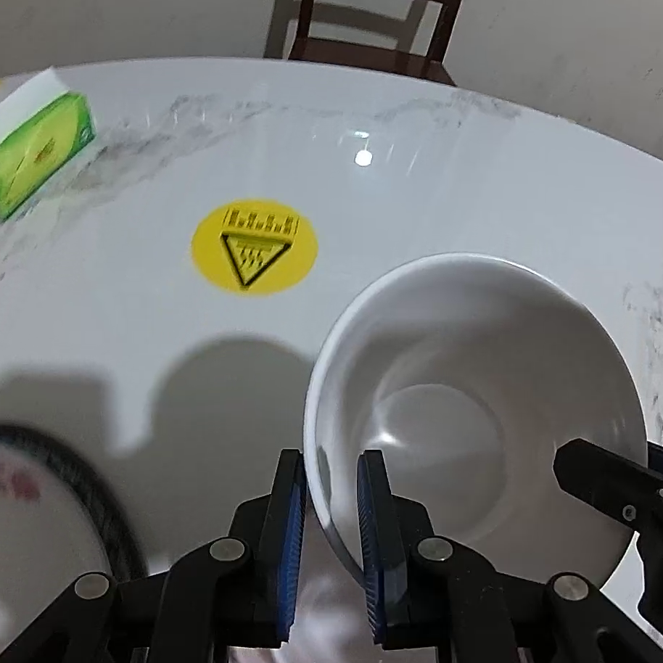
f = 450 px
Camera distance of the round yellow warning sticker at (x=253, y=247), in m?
0.335 metres
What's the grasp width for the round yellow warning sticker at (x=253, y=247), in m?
0.099 metres
